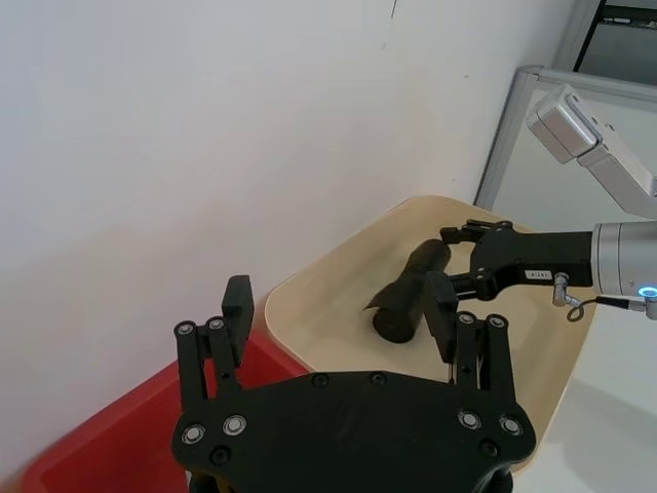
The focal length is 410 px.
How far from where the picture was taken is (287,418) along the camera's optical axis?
0.10 meters

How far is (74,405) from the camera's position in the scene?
0.25 meters

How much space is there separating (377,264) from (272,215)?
25.3 cm

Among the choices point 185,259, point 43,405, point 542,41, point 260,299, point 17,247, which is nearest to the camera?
point 17,247

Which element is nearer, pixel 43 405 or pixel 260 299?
pixel 43 405

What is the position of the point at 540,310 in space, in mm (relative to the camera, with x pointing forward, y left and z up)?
(519, -275, -81)

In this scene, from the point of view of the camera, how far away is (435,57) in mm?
469

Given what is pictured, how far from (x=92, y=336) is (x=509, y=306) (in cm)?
48.0

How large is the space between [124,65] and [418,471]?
8.32 inches

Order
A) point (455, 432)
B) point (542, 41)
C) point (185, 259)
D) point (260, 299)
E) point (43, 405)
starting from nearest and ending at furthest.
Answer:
point (455, 432) → point (43, 405) → point (185, 259) → point (260, 299) → point (542, 41)

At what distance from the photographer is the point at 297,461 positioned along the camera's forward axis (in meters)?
0.09

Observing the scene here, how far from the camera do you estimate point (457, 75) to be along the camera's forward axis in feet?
1.78

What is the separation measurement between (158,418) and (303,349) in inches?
6.49

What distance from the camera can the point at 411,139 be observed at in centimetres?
51.4

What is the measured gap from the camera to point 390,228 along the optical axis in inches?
22.04

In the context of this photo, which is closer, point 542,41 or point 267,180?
point 267,180

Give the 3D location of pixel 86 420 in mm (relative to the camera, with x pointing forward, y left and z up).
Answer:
(265, 160, -114)

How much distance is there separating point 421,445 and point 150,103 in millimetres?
207

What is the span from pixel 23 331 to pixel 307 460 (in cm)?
18.9

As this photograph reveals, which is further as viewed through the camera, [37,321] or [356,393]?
[37,321]

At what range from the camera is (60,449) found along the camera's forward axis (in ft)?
0.82

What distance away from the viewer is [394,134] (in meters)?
0.47

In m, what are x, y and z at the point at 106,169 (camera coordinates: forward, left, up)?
(0.209, 0.115, 0.041)
